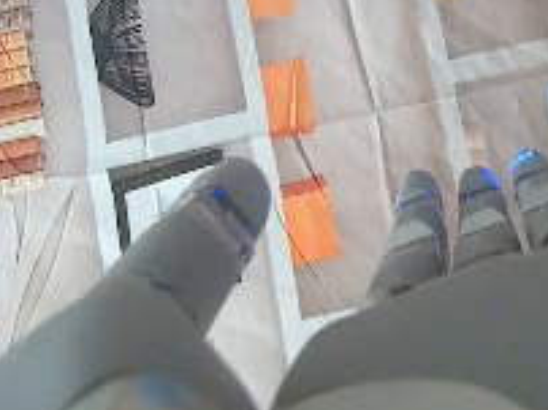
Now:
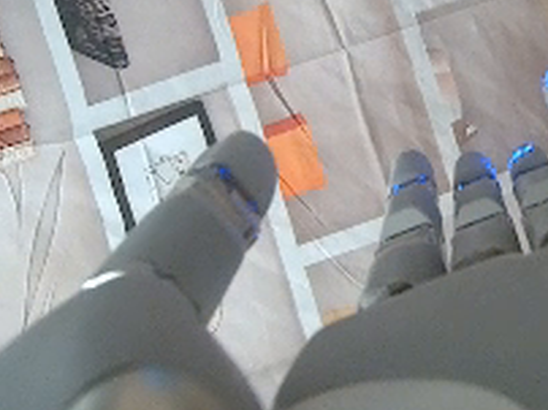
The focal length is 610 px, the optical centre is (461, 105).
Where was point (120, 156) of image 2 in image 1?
[131, 198]
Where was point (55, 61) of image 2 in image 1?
[82, 92]
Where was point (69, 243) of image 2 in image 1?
[64, 283]
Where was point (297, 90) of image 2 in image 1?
[321, 150]
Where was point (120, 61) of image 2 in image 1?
[146, 99]
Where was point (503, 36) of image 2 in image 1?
[545, 118]
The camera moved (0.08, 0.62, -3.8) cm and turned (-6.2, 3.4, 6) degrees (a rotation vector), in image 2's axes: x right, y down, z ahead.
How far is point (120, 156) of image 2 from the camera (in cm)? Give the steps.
Same point in image 1: (131, 198)
Lens distortion: small, but non-square pixels can throw off triangulation
Estimated depth ≈ 53.6 cm
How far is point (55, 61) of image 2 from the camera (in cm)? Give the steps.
Same point in image 1: (82, 92)
Lens distortion: small
With the camera's turn undone = (82, 92) rotated by (6.2, -3.4, -6) degrees = (25, 67)
Parallax in x = 25 - 55 = -30 px
Pixels from centre = 25 - 461 = -436 px
Depth = (focal length · move right - pixels from centre · move ahead) / parallax = (610 · 0.08 - (-436) · (-3.8)) / (-30) = (48.8 - 1656.8) / (-30) = -1608 / (-30) = 53.6 cm
